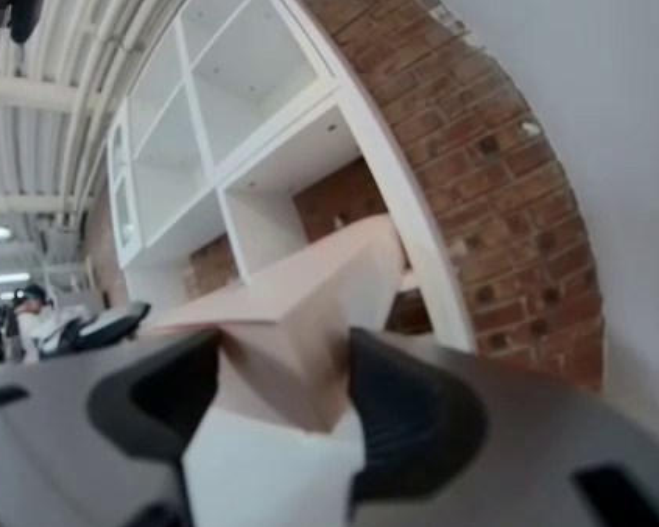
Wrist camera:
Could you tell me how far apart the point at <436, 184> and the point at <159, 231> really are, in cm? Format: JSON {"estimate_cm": 69.7}
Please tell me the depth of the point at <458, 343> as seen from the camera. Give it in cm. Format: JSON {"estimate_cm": 25.2}
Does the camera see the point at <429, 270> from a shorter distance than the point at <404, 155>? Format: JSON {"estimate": true}
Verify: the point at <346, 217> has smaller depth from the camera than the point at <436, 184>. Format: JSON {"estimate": false}
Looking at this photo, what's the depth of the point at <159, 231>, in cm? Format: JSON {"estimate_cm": 51.4}
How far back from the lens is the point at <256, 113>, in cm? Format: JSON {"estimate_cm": 55.0}
